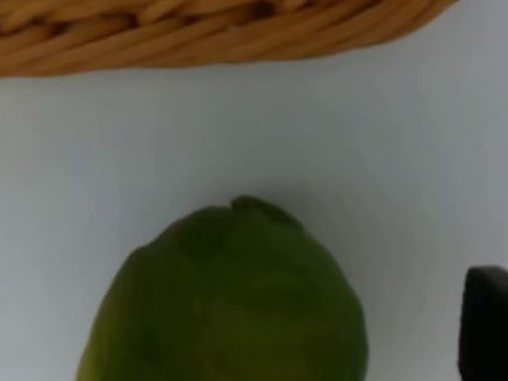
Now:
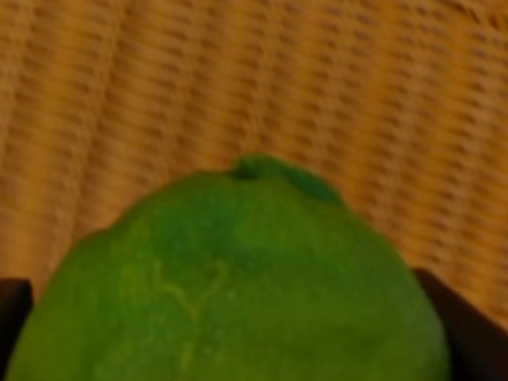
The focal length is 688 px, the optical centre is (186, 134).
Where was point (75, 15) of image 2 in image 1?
out of view
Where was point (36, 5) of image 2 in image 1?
out of view
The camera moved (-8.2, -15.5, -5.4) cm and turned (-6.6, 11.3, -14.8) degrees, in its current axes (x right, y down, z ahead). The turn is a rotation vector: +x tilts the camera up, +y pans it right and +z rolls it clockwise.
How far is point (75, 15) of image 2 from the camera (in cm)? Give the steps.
Match in image 1: out of view, so can't triangulate
Depth ≈ 21.8 cm
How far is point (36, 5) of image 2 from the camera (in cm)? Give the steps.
Match in image 1: out of view, so can't triangulate
Depth ≈ 21.6 cm
